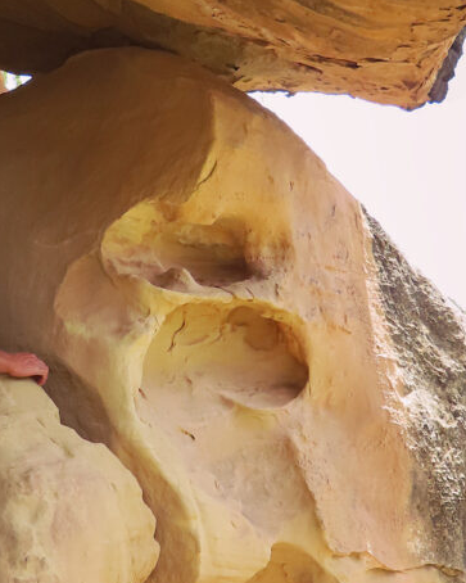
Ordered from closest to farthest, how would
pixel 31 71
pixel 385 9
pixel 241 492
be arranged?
pixel 385 9, pixel 241 492, pixel 31 71

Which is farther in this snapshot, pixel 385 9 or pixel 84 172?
pixel 84 172

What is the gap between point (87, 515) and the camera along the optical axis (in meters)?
2.59

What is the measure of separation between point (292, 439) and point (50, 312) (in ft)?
3.66

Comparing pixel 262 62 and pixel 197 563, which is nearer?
pixel 197 563

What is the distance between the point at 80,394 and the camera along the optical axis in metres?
3.26

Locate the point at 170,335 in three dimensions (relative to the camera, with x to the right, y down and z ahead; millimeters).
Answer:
(-260, 184, 3662)

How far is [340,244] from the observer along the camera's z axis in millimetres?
4140

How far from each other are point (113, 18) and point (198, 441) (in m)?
1.81

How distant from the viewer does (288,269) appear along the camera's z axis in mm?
3855

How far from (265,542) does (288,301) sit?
1.00 metres

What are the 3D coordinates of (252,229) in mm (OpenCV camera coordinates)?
(78, -258, 3837)

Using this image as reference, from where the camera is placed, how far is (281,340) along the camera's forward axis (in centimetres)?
395

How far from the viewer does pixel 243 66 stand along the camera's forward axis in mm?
3988

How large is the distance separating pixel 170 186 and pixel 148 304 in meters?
0.49

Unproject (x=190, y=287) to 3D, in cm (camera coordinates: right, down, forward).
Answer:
(-17, -1, 355)

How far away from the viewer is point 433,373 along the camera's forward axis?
430 centimetres

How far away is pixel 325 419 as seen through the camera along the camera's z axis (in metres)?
3.84

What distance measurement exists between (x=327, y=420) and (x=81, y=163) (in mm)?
1504

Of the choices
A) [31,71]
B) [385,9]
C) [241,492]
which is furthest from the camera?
[31,71]

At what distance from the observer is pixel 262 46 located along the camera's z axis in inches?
148

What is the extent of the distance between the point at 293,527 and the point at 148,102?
5.98 ft
